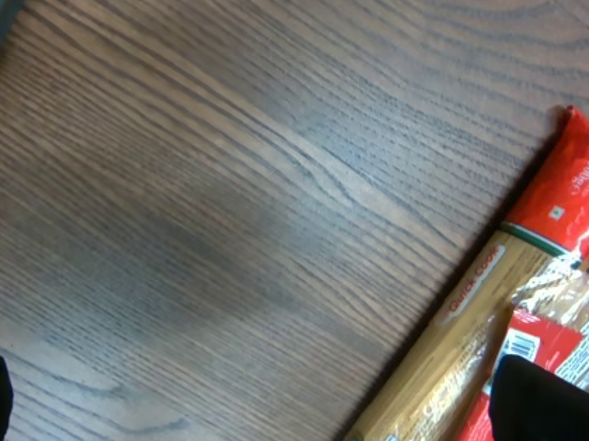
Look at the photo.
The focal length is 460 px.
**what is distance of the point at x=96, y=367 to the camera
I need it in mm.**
234 millimetres

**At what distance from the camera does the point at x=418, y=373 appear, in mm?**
239 millimetres

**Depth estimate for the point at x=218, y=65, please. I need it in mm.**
219 millimetres

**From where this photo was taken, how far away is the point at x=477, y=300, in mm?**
234 millimetres

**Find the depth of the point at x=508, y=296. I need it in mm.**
226 millimetres

